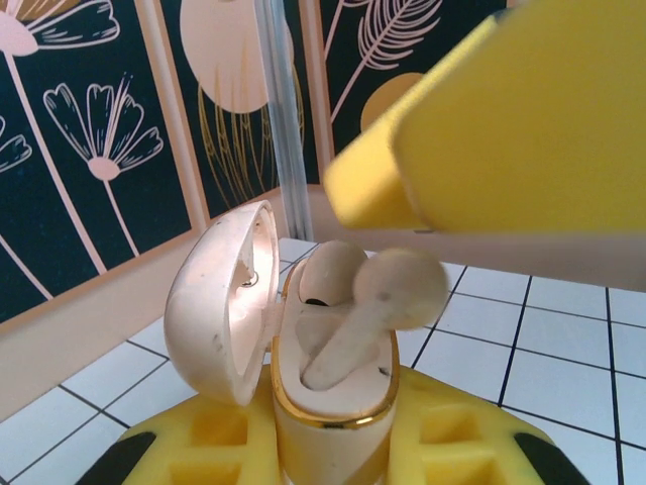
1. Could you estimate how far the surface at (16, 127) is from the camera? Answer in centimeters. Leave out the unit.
44.4
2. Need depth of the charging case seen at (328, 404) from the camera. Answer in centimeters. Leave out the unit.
6.1
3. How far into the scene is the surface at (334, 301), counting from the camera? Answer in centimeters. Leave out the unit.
8.3
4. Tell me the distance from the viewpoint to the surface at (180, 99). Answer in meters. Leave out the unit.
0.621
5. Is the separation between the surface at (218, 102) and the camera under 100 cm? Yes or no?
yes
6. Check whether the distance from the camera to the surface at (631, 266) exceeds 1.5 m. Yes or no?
no
